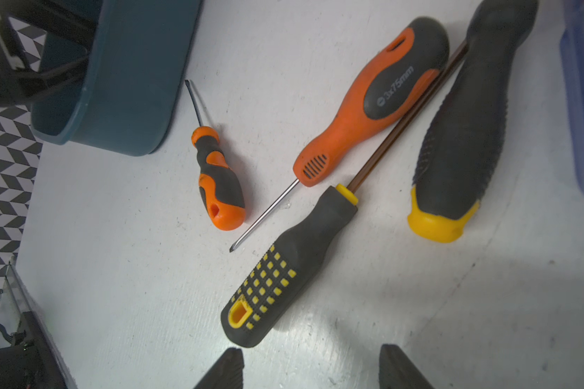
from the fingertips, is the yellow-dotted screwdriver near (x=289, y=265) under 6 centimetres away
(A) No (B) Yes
B
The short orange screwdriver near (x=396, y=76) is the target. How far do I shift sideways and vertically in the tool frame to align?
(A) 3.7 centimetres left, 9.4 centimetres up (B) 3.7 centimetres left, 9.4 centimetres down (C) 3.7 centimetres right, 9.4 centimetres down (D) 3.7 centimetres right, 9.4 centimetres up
D
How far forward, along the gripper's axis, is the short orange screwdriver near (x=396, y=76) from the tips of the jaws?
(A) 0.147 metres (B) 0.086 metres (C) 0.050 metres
C
